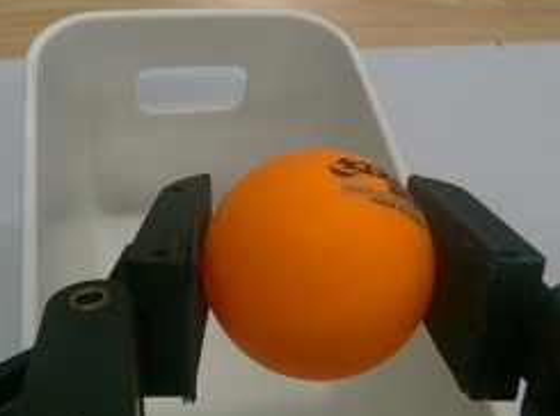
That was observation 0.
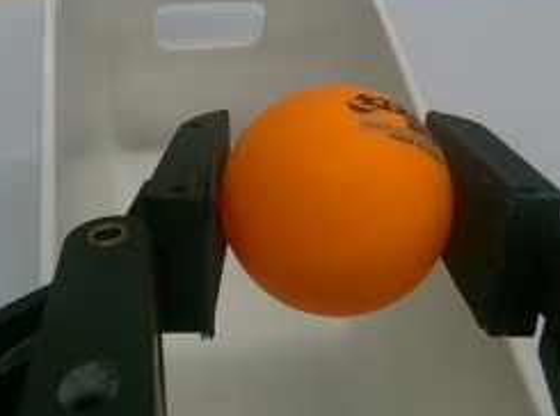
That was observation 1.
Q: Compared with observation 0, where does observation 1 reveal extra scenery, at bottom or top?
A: bottom
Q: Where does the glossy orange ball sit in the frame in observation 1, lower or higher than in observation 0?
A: higher
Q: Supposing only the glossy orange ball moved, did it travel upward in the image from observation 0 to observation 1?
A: yes
